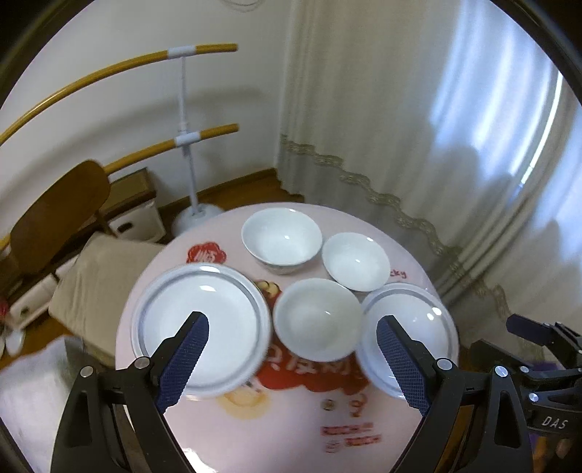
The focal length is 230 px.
Question: Give me the depth of the white floor stand.
Answer: about 96.2 cm

Question: Hey, how wide's the bowl?
Answer: about 13.8 cm

Question: The bowl and the round pink table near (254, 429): which one is nearer to the camera?
Answer: the round pink table

